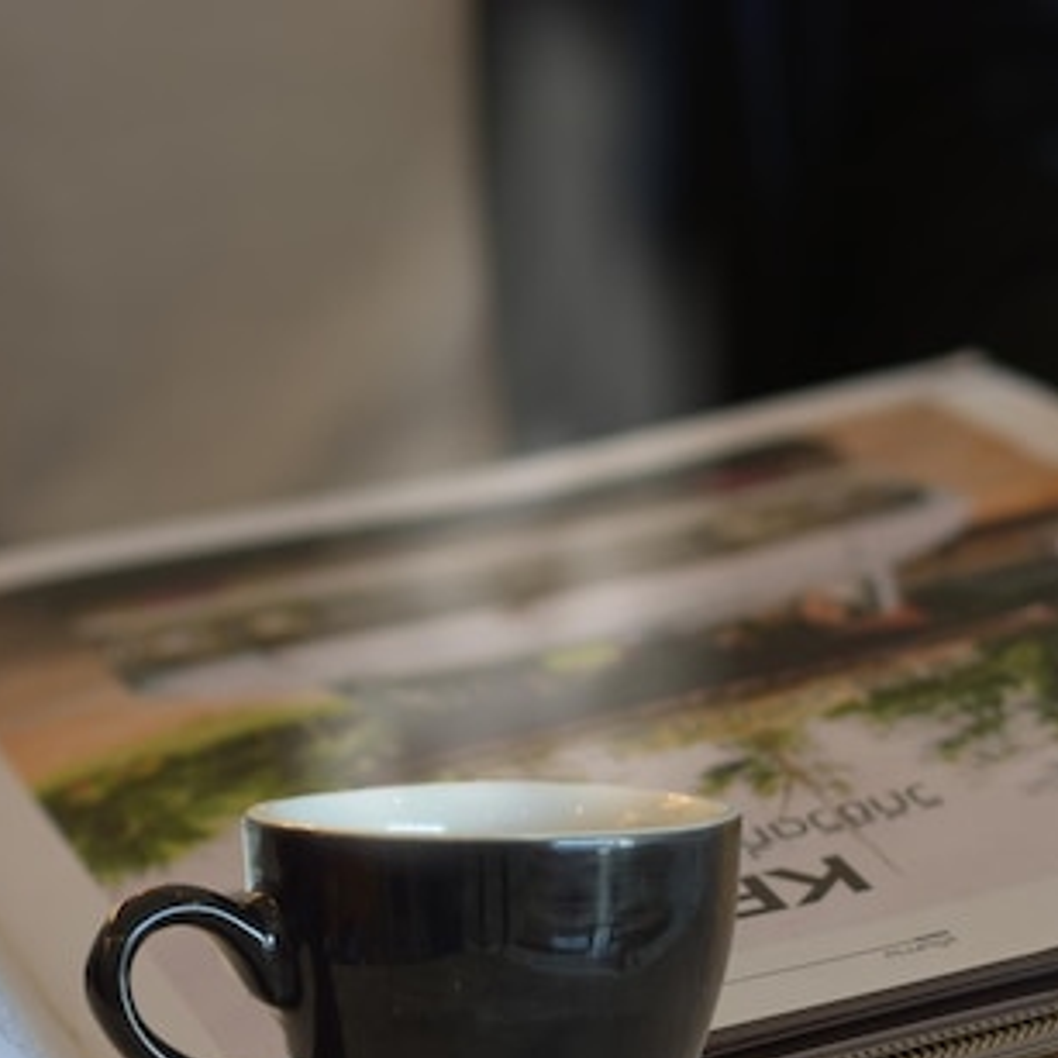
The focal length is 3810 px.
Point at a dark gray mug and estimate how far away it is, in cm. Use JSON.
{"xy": [466, 1018], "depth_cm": 48.4}
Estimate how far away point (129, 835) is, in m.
0.651
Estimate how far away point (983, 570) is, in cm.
72.1
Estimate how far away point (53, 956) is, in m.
0.622
